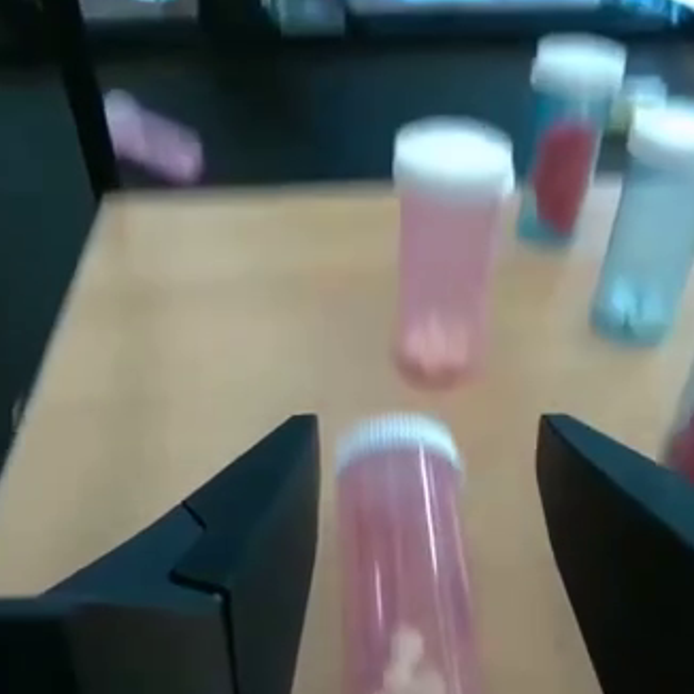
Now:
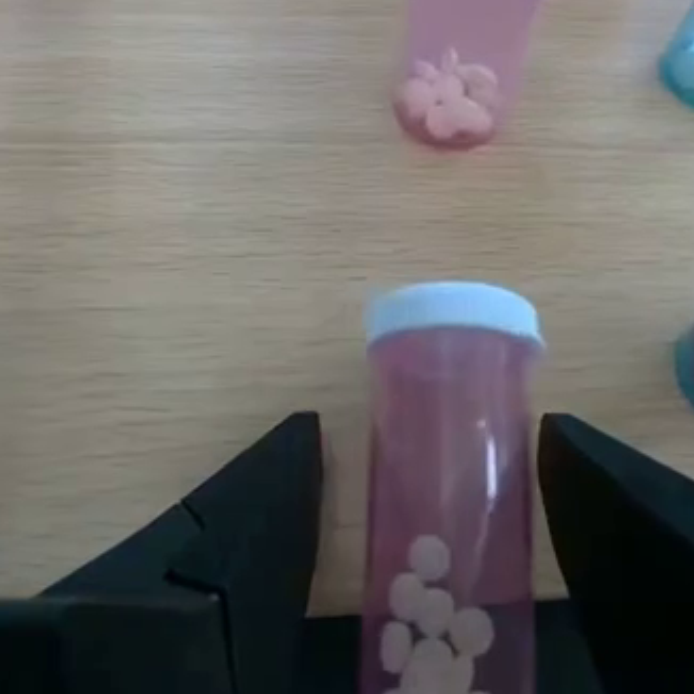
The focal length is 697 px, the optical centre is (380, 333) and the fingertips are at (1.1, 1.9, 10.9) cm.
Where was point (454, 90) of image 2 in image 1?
[438, 339]
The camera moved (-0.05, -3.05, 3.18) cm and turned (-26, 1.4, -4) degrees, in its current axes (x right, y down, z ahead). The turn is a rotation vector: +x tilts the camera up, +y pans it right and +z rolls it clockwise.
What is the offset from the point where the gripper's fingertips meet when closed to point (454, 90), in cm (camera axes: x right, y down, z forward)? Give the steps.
Match in image 1: (438, 339)
Lens distortion: small
Without the rotation = (438, 339) rotated by (26, -1.4, 4) degrees = (437, 5)
Disparity in y = 5 - 90 = -85 px
Pixels from centre = 5 - 333 = -328 px
Depth = (focal length × move down - pixels from centre × move ahead) / disparity = (697 × (-3.05) - (-328) × 3.18) / (-85) = (-2125.85 - (-1043.04)) / (-85) = -1082.81 / (-85) = 12.7 cm
Right of the camera = (x - centre x) × depth / focal length = (454 - 380) × 12.7 / 697 = 1.3 cm
Down from the camera = (y - centre y) × depth / focal length = (90 - 333) × 12.7 / 697 = -4.4 cm
Offset = (right, down, depth) - fingertips = (1.3, -4.4, 12.7) - (1.1, 1.9, 10.9) = (0.2, -6.3, 1.8) cm
Is that point where the fingertips would close? no
